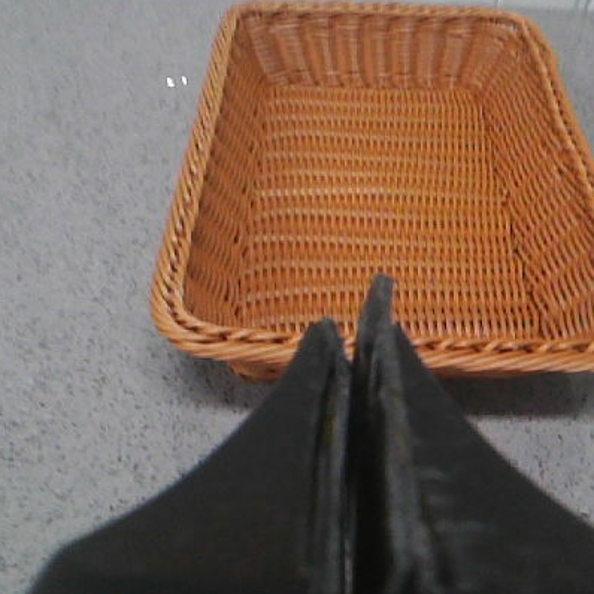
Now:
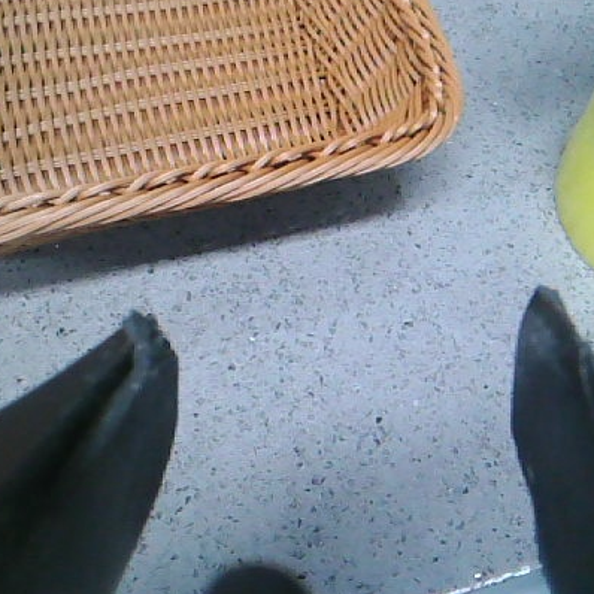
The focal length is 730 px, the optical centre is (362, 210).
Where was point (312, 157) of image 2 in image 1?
[531, 350]
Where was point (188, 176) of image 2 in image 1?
[436, 344]
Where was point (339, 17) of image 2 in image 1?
[550, 248]
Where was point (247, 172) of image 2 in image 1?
[479, 351]
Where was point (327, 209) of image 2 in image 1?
[521, 401]
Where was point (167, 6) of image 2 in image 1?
[413, 218]
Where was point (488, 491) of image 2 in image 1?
out of view
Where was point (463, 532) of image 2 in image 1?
out of view
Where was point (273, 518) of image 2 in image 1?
out of view
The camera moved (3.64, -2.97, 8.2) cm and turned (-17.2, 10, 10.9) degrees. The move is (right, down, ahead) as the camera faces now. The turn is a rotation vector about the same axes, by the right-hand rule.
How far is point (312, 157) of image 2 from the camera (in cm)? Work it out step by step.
Match in image 1: (531, 350)
Lens distortion: small
Without the rotation = (531, 350) rotated by (17.2, -10, -10.9) degrees = (402, 107)
Shift in x = 402 − 312 = 90 px
Pixels from centre = 402 − 362 = 40 px
Depth = (focal length × move right − pixels from centre × move ahead) ÷ shift = (730 × 3.64 − 40 × 8.2) ÷ 90 = (2657.2 − 328) ÷ 90 = 2329.2 ÷ 90 = 25.9 cm
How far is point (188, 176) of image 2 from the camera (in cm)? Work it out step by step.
Match in image 1: (436, 344)
Lens distortion: small
Without the rotation = (436, 344) rotated by (17.2, -10, -10.9) degrees = (311, 120)
Shift in x = 311 − 188 = 123 px
Pixels from centre = 311 − 362 = -51 px
Depth = (focal length × move right − pixels from centre × move ahead) ÷ shift = (730 × 3.64 − (-51) × 8.2) ÷ 123 = (2657.2 − (-418.2)) ÷ 123 = 3075.4 ÷ 123 = 25.0 cm
